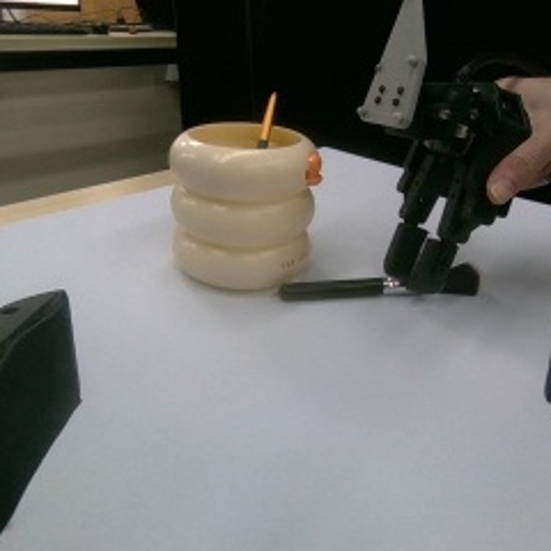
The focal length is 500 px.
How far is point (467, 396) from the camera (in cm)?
26.6
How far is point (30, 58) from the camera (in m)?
1.094
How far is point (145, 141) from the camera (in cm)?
183.0
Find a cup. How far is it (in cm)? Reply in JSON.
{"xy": [239, 191], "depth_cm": 31.2}
